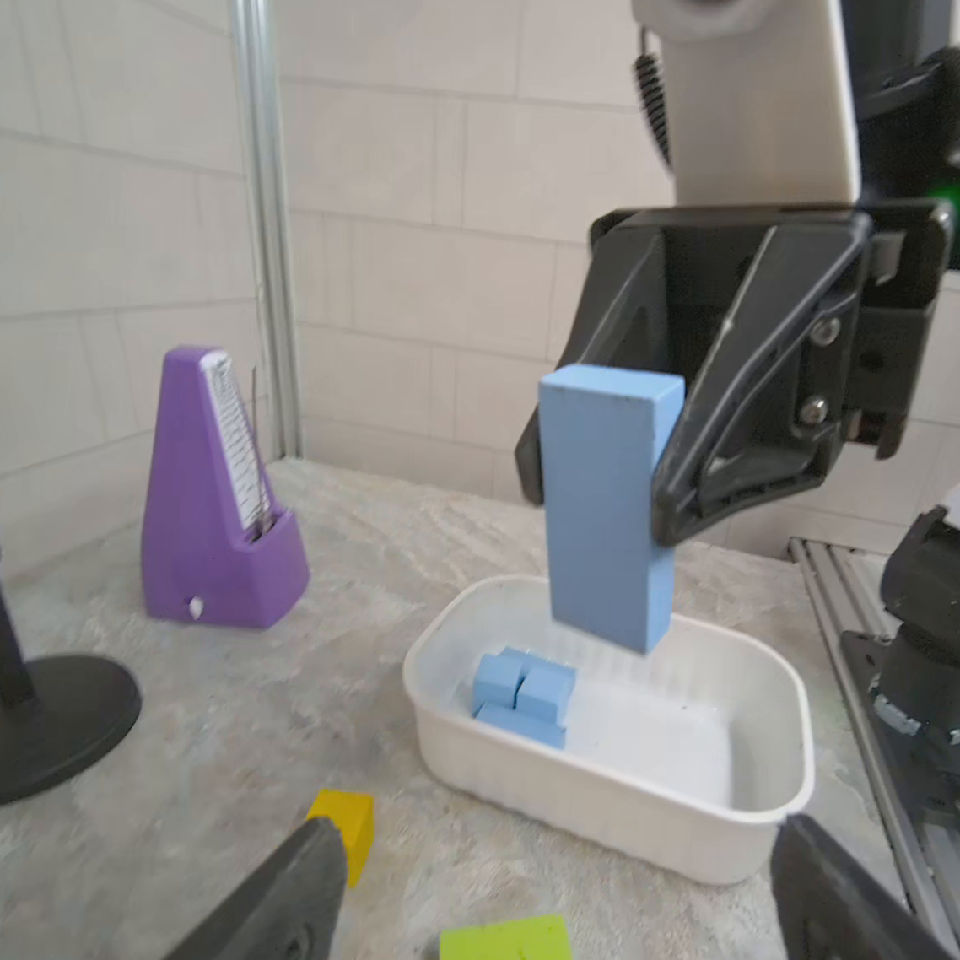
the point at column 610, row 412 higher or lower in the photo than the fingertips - higher
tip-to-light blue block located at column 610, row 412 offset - 0.4 inches right / 2.0 inches up / 2.1 inches forward
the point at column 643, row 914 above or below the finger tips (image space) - below
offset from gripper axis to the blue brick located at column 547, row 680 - 0.4 inches left / 7.2 inches down
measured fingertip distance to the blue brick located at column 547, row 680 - 11.7 inches
